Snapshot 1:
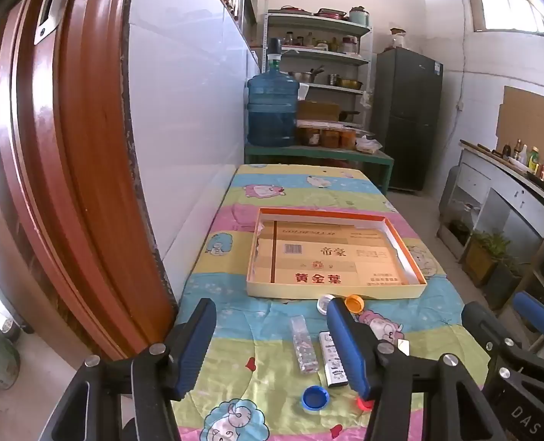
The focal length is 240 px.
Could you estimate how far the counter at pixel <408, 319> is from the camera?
approximately 0.299 m
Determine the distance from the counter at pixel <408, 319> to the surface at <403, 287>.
approximately 0.052 m
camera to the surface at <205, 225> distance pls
approximately 0.487 m
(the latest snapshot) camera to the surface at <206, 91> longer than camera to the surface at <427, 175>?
no
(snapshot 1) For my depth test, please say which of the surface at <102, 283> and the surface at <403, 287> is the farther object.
the surface at <403, 287>
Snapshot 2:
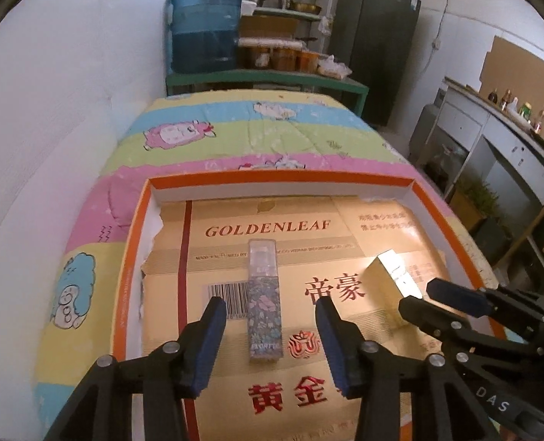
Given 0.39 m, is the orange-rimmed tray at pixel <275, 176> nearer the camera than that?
yes
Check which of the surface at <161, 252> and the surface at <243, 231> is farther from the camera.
the surface at <243, 231>
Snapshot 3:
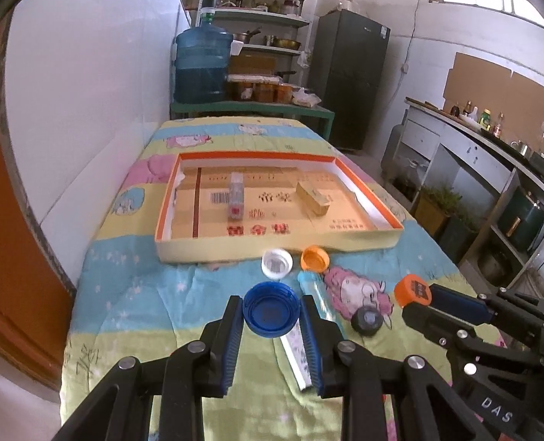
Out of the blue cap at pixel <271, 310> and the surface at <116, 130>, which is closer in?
the blue cap at pixel <271, 310>
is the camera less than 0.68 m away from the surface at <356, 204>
yes
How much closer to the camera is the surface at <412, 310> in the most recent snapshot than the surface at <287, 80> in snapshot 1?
0.890 m
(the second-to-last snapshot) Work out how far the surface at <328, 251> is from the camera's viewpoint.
approximately 0.193 m
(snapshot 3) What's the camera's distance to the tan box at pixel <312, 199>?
approximately 0.326 m
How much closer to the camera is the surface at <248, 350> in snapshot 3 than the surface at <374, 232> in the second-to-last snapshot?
0.052 m
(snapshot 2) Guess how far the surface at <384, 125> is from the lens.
approximately 1.991 m
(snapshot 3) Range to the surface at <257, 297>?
approximately 0.121 m
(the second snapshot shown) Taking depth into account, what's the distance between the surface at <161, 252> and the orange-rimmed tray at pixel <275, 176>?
approximately 0.125 m
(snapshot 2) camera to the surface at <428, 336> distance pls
approximately 0.144 m
